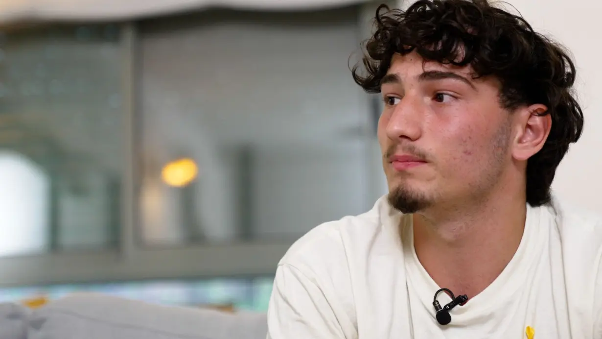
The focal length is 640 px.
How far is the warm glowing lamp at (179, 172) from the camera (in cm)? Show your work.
Opposite edges: (160, 171), (198, 171)
Actual size ≈ 16.0 cm
Apparent size = 198 − 160 = 38 px
Distance from the camera = focal length × actual size ÷ apparent size = 640 × 16.0 ÷ 38 = 269.5 cm
